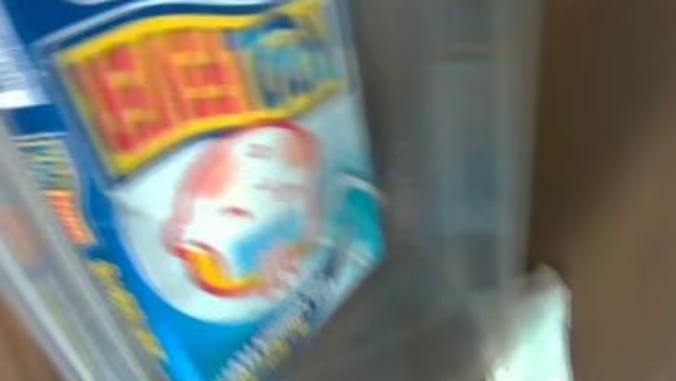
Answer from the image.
Determine the distance from the spot at pixel x=484, y=74 to the spot at pixel x=634, y=231. Give it in mm.
=> 186
Determine the distance from the spot at pixel x=323, y=70 to the spot at pixel x=590, y=41. Give it in mm.
=> 163
Determine the distance from the spot at pixel x=405, y=125 to the spot at pixel x=513, y=24. Give it in mm.
=> 69
Guess how far the spot at pixel x=244, y=79 is from the lens. Give it in mm.
=> 196
Now determine: the spot at pixel x=634, y=231 or the spot at pixel x=323, y=70, which is farther from the camera?
=> spot at pixel x=634, y=231
Check whether the distance from the camera to the spot at pixel x=513, y=24 is below 600 millimeters. Answer yes or no.
=> yes
Depth to the spot at pixel x=590, y=41, please. Give it in mm.
=> 298
